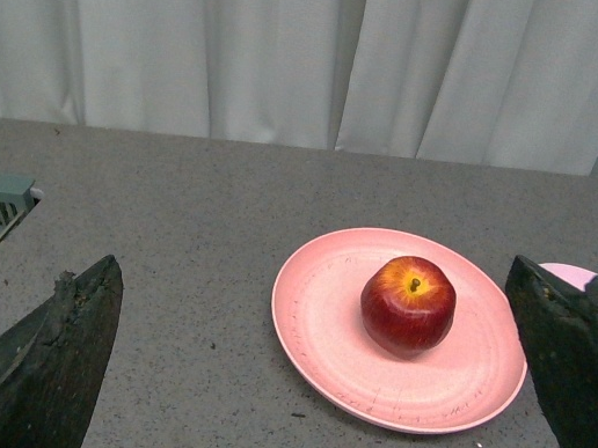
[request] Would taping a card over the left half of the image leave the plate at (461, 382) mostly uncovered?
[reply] Yes.
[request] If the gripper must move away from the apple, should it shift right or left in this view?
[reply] Left.
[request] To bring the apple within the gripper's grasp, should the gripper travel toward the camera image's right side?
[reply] Yes.
